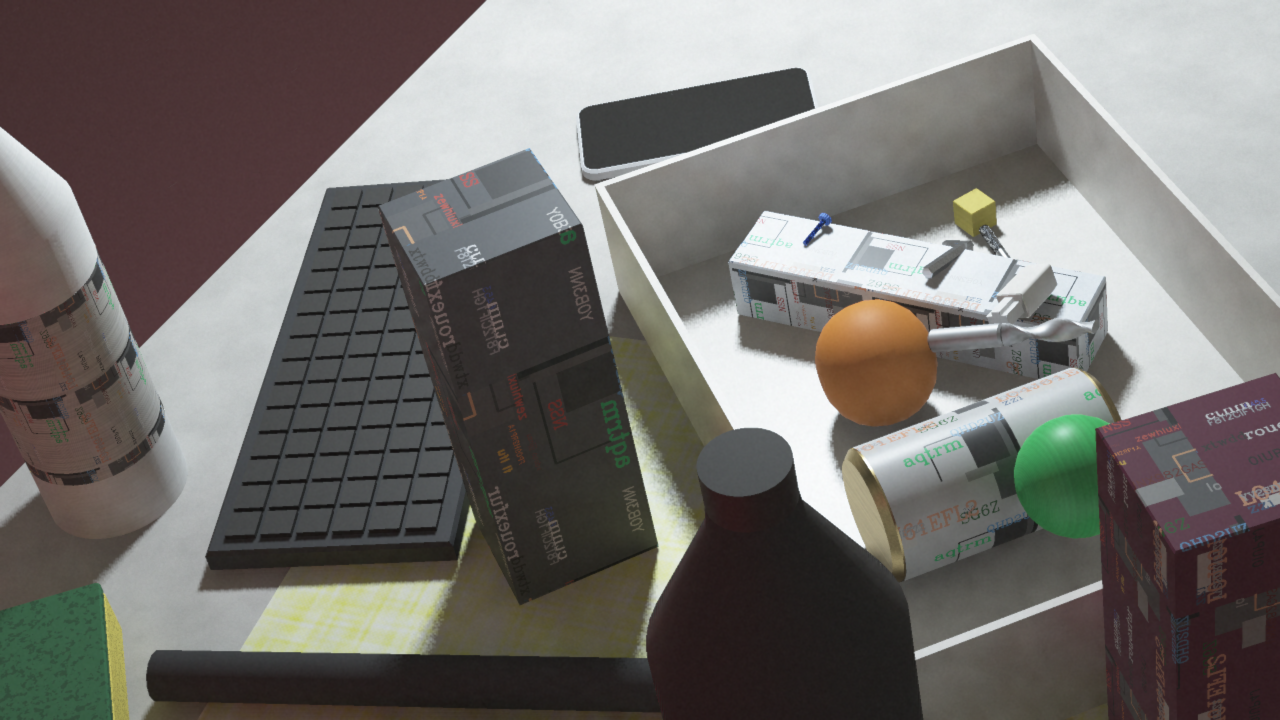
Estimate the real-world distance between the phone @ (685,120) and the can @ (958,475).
~0.4 m
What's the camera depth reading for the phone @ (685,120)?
~1.3 m
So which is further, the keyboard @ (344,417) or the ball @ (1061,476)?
the keyboard
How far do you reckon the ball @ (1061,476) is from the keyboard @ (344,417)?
~0.4 m
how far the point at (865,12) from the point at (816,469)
~0.4 m
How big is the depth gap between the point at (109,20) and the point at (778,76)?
~1.6 m
